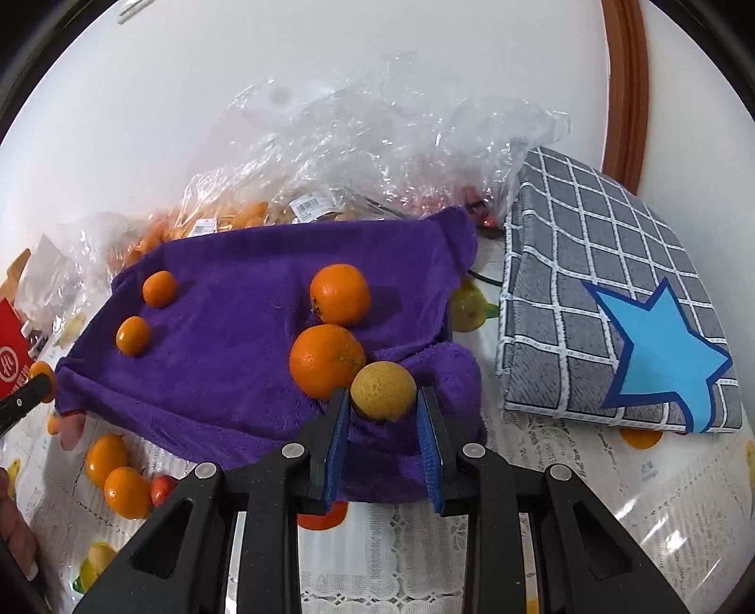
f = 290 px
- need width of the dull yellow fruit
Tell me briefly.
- The span of the dull yellow fruit from edge to edge is 2.6 centimetres.
